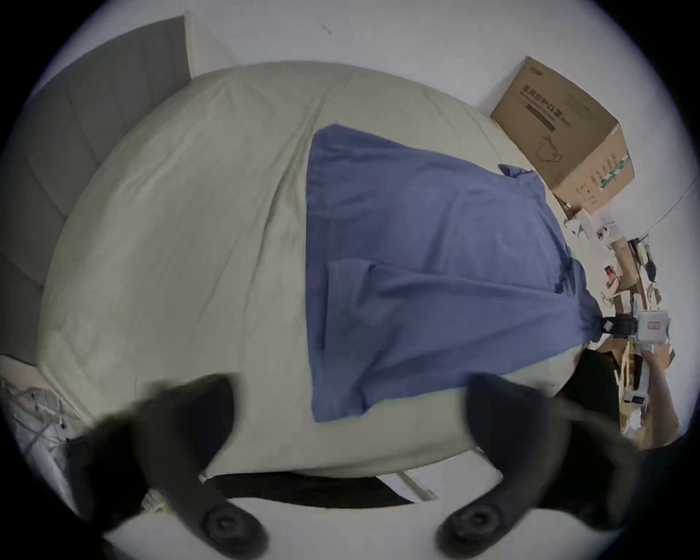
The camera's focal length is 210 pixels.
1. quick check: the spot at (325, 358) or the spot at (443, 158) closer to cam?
The spot at (325, 358).
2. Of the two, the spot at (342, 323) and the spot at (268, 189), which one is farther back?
The spot at (268, 189).
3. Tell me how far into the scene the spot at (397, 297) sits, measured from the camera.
0.191 m.
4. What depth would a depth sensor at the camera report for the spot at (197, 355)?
0.137 m.
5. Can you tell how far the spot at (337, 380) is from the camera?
0.156 m.
